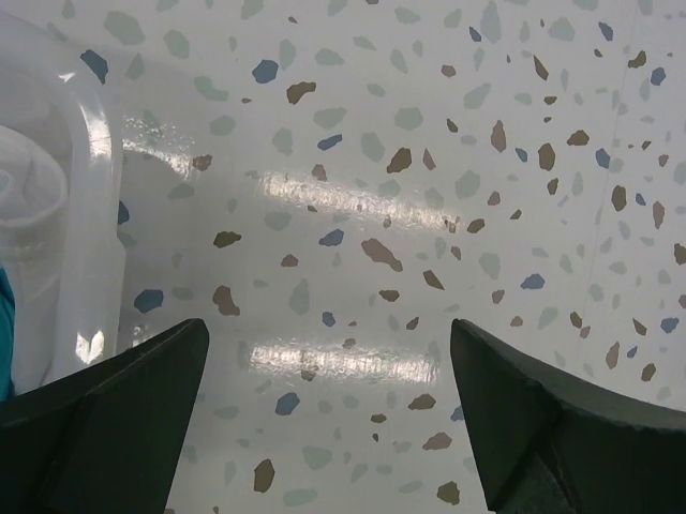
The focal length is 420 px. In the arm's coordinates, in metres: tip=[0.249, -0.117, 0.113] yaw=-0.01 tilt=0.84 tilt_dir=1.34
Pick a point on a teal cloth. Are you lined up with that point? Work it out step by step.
Teal cloth: at (8, 375)
Spot straight below the gripper: (291, 297)
Offset right in the picture ≈ -0.121 m
Offset up in the picture ≈ -0.022 m
Picture right, in the arm's axes = (cos(yaw), sin(yaw)) = (cos(-0.01), sin(-0.01)) = (1.000, -0.010)
Picture up, in the arm's axes = (-sin(yaw), cos(yaw)) = (0.010, 1.000)
Move = offset right × picture right + offset up × picture up = -0.121 × (1.000, -0.010) + (-0.022) × (0.010, 1.000) = (-0.121, -0.021) m
Target = tip + move = (0.249, -0.117) + (-0.121, -0.021) = (0.128, -0.138) m
Length of the move = √((-0.121)² + (-0.021)²) = 0.123 m
Lined up (within 0.02 m)? 0.123 ≥ 0.02, so no
